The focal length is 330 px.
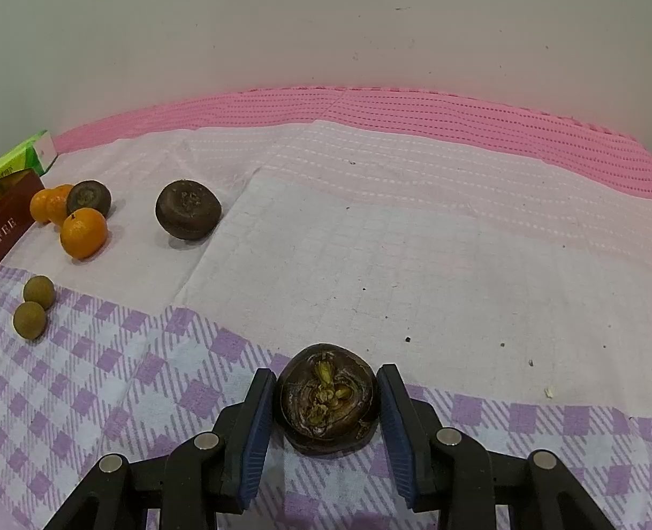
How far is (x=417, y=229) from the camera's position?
7.45 inches

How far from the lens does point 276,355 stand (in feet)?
0.44

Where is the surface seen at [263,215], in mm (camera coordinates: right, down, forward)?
(-37, -30, 193)

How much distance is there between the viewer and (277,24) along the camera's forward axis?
1.204 ft

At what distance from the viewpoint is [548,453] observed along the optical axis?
62mm

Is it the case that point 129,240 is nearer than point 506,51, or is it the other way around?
point 129,240

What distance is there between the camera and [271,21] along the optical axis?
0.36m

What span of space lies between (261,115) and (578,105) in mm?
426

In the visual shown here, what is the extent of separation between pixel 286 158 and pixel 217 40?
0.33m

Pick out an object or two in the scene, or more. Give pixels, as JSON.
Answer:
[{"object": "dark brown water chestnut", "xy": [329, 401]}]

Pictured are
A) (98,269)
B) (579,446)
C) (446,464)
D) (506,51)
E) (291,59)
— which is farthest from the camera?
(291,59)

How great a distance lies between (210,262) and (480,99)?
40.5cm

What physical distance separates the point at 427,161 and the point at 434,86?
215 mm

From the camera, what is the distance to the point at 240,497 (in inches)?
2.39

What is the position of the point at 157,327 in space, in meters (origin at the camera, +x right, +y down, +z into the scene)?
(-0.075, 0.027, 0.132)

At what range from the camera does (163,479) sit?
0.205 feet

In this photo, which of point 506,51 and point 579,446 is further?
point 506,51

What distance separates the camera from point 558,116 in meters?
0.33
